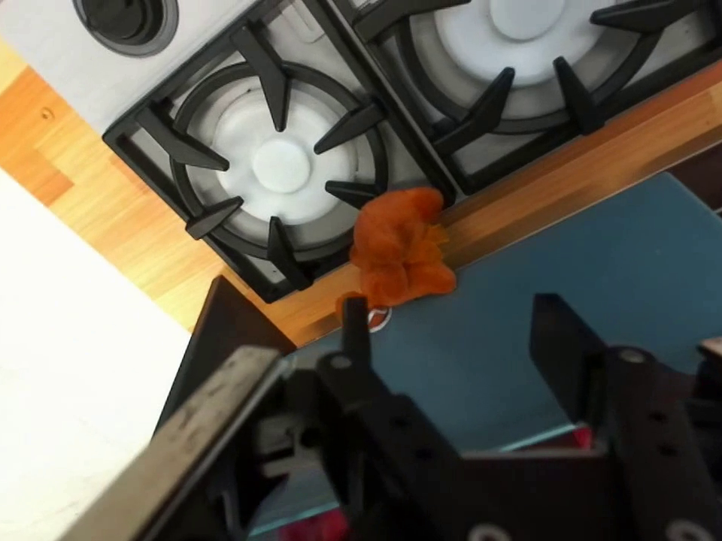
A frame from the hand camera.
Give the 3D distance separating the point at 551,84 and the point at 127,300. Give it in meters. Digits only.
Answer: 1.10
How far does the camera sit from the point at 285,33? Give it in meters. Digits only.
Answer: 0.26
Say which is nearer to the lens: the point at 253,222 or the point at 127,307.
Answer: point at 253,222
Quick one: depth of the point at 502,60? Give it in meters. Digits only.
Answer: 0.25
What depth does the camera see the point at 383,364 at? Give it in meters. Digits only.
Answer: 0.26
